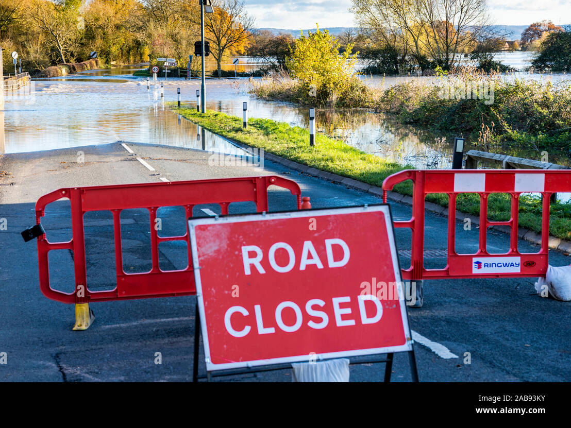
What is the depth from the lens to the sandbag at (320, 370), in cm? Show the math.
Opposite edges: (291, 370), (349, 370)
Real span across the view ≈ 35.9 cm
Span in the image = 349 − 291 = 58 px
Focal length ≈ 650 px
Depth = focal length × real span ÷ span in the image = 650 × 35.9 ÷ 58 = 402.3 cm
